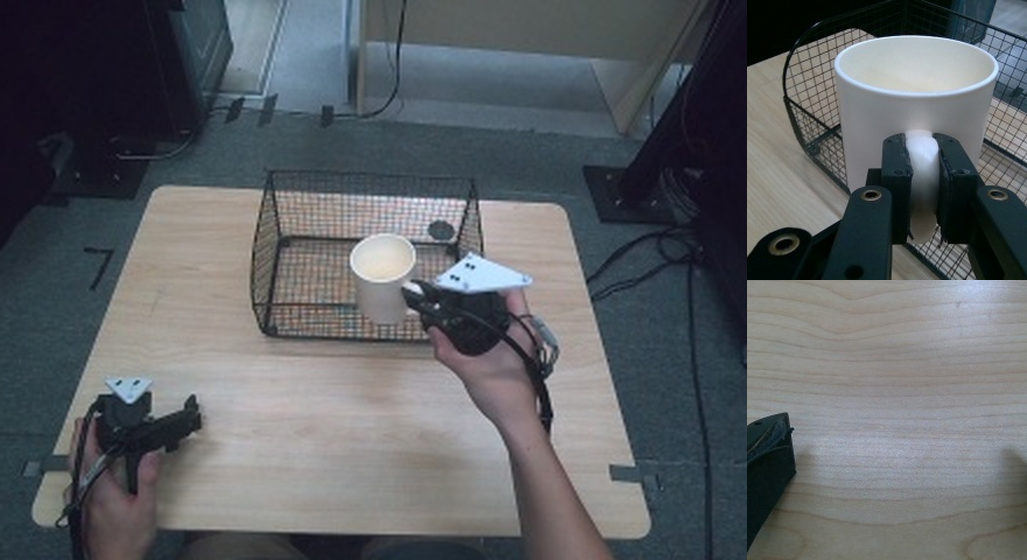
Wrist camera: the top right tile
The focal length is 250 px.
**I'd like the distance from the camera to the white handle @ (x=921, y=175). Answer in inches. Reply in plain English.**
By my estimate, the white handle @ (x=921, y=175) is 3.2in from the camera.

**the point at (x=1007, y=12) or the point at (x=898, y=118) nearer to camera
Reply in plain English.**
Between the point at (x=1007, y=12) and the point at (x=898, y=118), the lens is nearest to the point at (x=898, y=118).

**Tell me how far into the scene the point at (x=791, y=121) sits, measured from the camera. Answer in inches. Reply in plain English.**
The camera depth at the point at (x=791, y=121) is 12.8in.

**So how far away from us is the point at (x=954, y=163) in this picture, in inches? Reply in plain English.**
The picture puts the point at (x=954, y=163) at a depth of 3.0in.

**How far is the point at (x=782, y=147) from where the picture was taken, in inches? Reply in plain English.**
The picture puts the point at (x=782, y=147) at a depth of 14.6in.

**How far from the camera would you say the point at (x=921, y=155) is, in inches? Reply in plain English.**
The distance from the camera to the point at (x=921, y=155) is 3.2in.

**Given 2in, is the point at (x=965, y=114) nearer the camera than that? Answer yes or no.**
no

